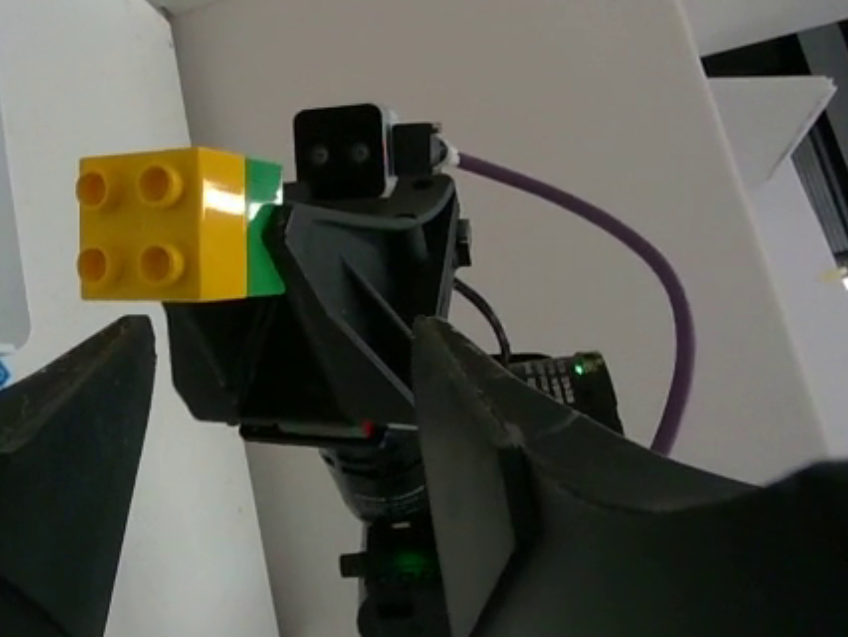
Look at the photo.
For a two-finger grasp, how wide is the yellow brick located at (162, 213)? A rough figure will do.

4 centimeters.

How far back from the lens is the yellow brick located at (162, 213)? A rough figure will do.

16 centimeters.

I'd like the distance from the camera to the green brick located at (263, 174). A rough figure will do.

19 centimeters.

